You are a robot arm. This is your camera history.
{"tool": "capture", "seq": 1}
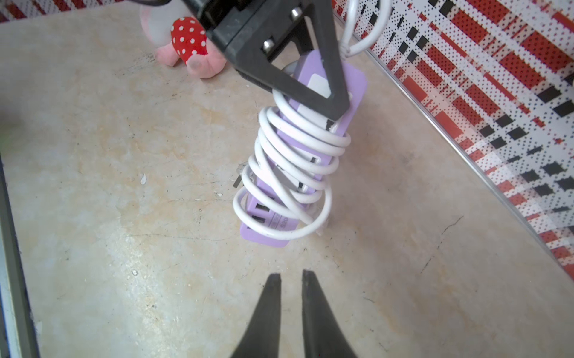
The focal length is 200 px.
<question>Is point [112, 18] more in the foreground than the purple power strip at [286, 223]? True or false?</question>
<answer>false</answer>
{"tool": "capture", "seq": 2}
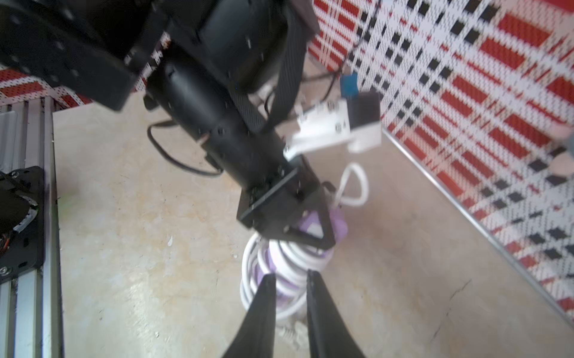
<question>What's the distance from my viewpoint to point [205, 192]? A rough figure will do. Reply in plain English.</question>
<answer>Maybe 42cm.</answer>
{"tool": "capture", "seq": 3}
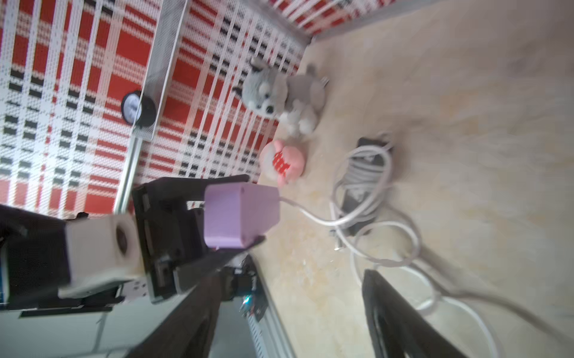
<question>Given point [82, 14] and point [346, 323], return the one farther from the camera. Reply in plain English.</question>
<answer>Point [82, 14] is the more distant one.</answer>
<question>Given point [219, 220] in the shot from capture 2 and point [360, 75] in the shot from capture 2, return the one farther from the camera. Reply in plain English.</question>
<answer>Point [360, 75] in the shot from capture 2 sits farther back.</answer>
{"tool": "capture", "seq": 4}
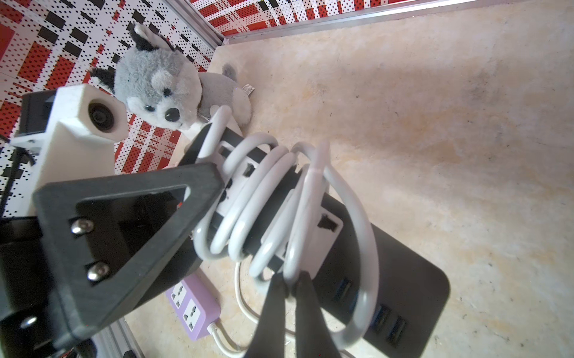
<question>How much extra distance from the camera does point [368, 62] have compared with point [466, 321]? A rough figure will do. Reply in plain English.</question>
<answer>13cm.</answer>
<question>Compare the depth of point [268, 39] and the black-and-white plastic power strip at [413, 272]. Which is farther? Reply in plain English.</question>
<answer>Point [268, 39] sits farther back.</answer>
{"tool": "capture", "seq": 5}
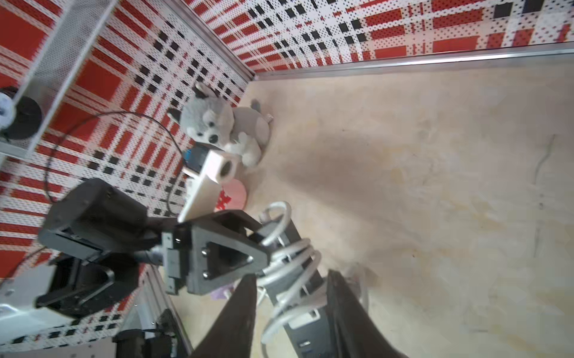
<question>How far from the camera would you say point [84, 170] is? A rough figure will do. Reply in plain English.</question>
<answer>About 55cm.</answer>
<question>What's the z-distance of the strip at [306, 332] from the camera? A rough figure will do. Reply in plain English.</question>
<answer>It's roughly 20cm from the lens.</answer>
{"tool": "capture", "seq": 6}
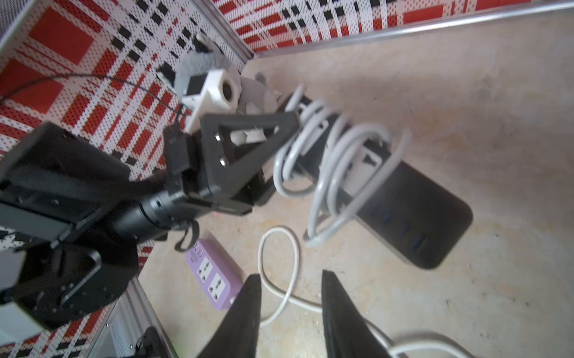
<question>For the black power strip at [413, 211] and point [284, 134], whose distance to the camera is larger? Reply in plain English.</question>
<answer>Point [284, 134], I'd say.</answer>
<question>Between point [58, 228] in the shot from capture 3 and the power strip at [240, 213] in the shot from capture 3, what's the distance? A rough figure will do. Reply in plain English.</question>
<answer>Looks like 10cm.</answer>
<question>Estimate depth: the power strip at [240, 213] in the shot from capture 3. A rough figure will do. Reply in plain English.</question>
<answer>I'd estimate 16cm.</answer>
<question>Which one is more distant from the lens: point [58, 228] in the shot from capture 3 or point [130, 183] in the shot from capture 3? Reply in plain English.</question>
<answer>Point [130, 183] in the shot from capture 3 is further.</answer>
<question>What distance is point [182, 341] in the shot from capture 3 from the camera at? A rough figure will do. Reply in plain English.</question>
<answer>7cm from the camera.</answer>
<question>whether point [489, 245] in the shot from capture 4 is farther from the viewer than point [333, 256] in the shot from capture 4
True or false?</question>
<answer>true</answer>
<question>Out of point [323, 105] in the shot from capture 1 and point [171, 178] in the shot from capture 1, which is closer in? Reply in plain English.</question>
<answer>It's point [323, 105] in the shot from capture 1.</answer>
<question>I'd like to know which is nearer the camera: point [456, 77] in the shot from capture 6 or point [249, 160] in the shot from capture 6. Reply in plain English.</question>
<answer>Point [249, 160] in the shot from capture 6 is in front.</answer>
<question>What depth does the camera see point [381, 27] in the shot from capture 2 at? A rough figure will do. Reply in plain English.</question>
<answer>About 50cm from the camera.</answer>
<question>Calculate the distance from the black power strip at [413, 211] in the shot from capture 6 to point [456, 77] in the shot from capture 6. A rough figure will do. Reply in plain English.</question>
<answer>~30cm</answer>
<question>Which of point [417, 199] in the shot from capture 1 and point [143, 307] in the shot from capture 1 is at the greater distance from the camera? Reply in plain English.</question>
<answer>Point [417, 199] in the shot from capture 1 is more distant.</answer>
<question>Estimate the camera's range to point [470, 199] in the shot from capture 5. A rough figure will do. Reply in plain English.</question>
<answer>Point [470, 199] in the shot from capture 5 sits about 27cm away.</answer>
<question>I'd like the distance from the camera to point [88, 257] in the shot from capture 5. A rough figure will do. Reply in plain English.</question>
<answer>About 23cm from the camera.</answer>
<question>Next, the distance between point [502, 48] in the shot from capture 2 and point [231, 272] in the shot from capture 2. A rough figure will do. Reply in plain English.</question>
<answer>Somewhere around 58cm.</answer>
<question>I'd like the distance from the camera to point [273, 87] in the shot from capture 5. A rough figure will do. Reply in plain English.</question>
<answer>Its depth is about 65cm.</answer>
